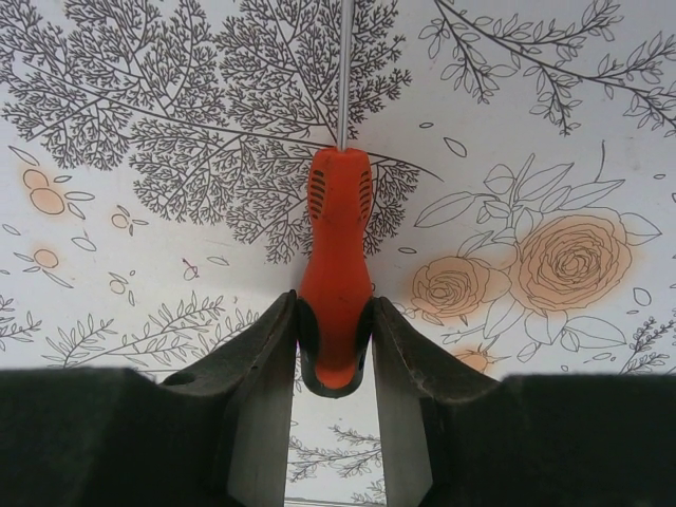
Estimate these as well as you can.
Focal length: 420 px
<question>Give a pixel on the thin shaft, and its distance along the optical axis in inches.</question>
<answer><345, 74>, 5 in</answer>
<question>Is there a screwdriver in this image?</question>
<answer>yes</answer>
